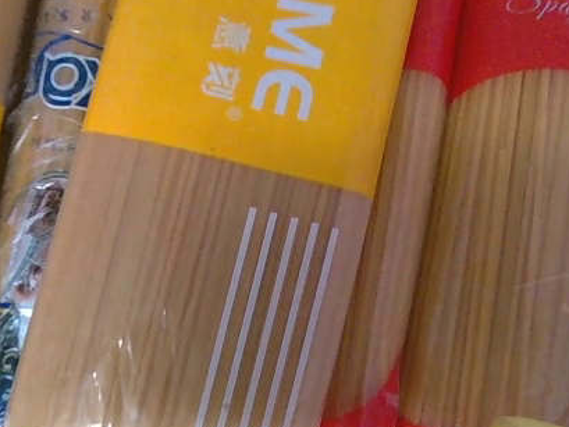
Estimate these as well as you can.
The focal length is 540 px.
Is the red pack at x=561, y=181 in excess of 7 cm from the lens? Yes
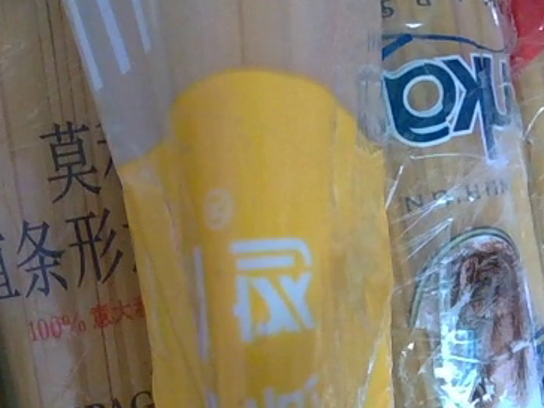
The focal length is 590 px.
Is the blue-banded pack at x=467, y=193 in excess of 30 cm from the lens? No
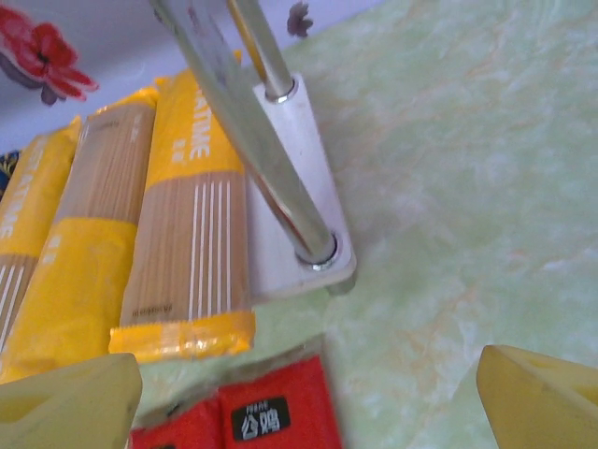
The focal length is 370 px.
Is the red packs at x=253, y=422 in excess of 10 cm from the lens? Yes
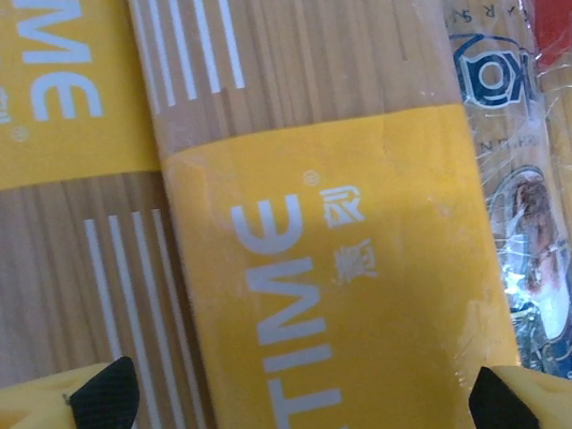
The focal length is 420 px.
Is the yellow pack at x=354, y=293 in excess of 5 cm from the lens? Yes
